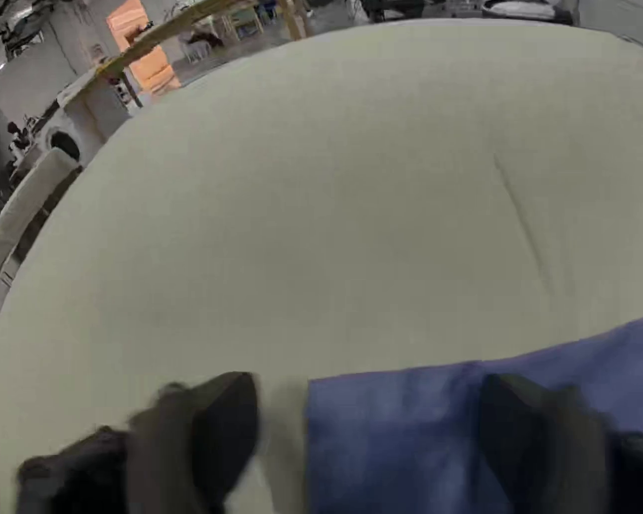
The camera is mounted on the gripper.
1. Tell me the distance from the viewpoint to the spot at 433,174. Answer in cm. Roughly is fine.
19 cm
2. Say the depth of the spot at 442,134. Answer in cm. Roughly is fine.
21 cm
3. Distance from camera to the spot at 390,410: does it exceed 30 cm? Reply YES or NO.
NO
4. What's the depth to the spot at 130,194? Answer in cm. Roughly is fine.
42 cm
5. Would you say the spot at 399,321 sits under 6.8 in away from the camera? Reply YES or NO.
YES
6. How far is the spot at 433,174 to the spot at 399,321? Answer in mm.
113 mm
